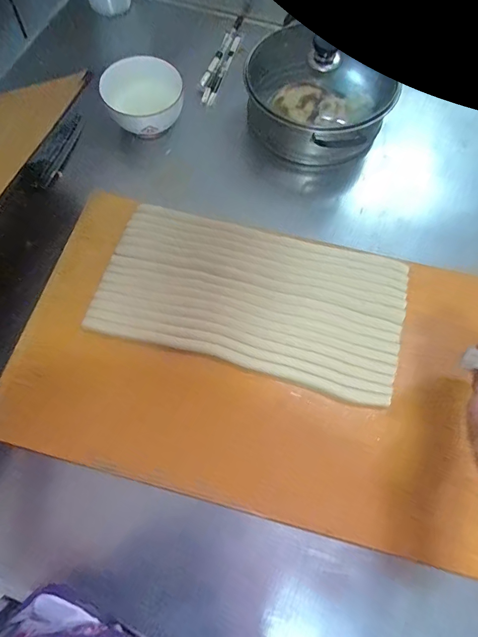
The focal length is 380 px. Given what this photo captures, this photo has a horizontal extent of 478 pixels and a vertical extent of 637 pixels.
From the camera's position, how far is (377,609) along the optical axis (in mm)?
444

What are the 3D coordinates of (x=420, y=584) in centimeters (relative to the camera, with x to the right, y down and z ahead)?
(21.5, 31.4, 45.1)

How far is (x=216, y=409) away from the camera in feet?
1.808

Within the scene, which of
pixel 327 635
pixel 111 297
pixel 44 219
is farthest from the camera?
pixel 44 219

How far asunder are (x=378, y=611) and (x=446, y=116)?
82.8 centimetres

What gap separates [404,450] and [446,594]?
165 mm

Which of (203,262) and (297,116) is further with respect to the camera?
(297,116)

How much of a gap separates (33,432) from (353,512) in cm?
42.6

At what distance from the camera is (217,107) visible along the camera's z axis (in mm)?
740

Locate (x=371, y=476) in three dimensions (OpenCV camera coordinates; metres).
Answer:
(0.166, 0.199, 0.480)

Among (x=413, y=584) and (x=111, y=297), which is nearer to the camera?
(x=413, y=584)

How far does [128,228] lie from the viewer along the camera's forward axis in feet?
1.966

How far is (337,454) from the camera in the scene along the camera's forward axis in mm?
498

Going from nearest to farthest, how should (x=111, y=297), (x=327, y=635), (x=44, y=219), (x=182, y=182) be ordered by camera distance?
(x=327, y=635), (x=111, y=297), (x=44, y=219), (x=182, y=182)

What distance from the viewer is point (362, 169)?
0.716m

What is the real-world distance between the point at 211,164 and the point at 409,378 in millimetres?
534

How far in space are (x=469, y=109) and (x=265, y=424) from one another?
0.739 meters

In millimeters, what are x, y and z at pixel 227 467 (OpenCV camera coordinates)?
(-16, 204, 521)

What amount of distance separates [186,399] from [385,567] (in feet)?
1.067

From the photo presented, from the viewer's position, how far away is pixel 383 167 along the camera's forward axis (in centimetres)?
70.7

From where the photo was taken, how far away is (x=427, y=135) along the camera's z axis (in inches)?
28.60

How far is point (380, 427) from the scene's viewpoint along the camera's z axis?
50.0 cm

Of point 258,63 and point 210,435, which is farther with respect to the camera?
point 258,63
